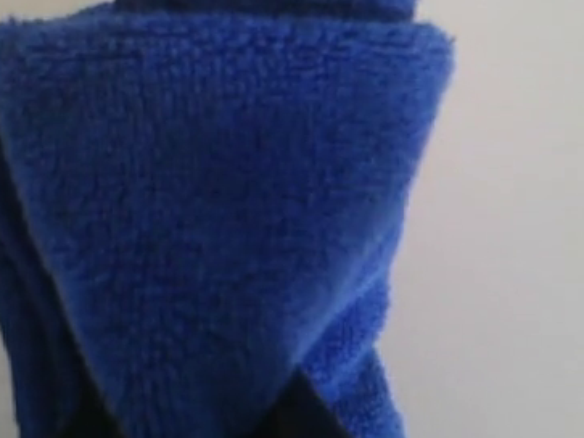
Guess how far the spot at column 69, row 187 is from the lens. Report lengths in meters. 0.086 m, roughly.
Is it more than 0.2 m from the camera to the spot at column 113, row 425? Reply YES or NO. NO
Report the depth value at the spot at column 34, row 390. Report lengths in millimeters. About 104 mm from the camera.
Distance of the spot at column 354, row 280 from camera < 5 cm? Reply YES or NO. NO
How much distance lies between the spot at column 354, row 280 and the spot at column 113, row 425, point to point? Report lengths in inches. Estimated: 1.3 in.
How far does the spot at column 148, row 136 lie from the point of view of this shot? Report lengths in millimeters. Close to 87 mm.
